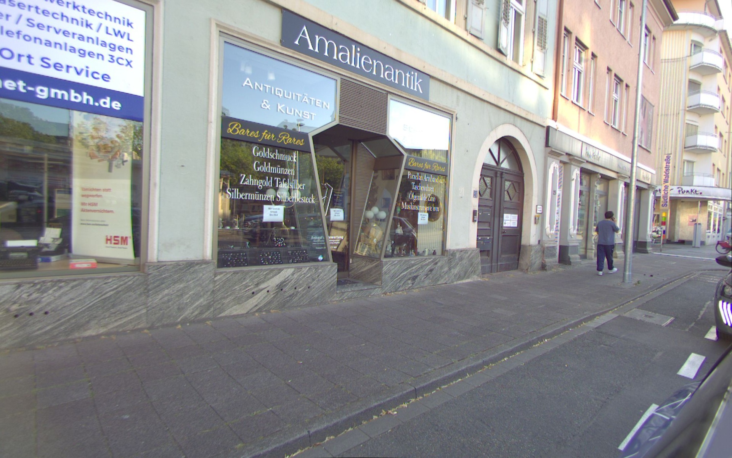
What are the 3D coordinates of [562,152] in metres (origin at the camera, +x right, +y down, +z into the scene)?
(5.69, -1.97, 10.70)

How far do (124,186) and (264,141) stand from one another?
1.64m

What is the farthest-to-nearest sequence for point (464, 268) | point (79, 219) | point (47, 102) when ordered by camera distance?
point (464, 268)
point (79, 219)
point (47, 102)

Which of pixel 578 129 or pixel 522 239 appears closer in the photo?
pixel 522 239

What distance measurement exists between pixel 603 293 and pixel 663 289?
6.98ft

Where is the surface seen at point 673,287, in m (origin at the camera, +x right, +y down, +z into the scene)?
(7.11, 1.37, 8.62)

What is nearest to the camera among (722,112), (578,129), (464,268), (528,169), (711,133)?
(464,268)

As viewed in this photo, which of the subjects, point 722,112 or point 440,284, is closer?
point 440,284

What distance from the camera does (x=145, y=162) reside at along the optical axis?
406cm

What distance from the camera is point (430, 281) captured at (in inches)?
281

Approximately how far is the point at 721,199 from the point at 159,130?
4589cm

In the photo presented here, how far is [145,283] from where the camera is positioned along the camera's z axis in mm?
3978

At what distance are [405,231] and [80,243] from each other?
5.05 meters

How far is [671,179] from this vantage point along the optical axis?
26140mm

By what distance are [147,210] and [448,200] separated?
5336 millimetres

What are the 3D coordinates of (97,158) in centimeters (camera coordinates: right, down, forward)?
(-289, -69, 414)

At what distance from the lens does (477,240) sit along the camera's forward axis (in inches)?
326

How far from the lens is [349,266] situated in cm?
708

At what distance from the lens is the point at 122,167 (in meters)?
4.05

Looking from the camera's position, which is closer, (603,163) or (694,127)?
(603,163)

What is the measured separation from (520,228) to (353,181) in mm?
5457

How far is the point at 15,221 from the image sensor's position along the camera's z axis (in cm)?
702

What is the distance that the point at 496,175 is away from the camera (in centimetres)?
918
